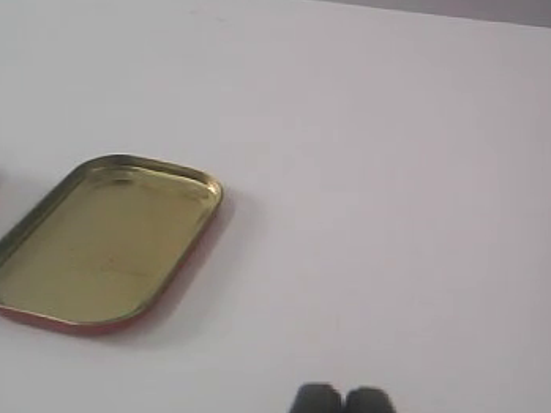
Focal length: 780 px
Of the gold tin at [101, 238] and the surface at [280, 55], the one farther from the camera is the surface at [280, 55].
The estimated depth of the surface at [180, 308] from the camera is 37 centimeters.
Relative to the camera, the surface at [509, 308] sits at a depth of 37 centimeters.
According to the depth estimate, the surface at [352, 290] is 38 centimeters from the camera.
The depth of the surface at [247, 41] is 63 centimeters.
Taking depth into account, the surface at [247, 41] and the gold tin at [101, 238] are 27 centimeters apart.
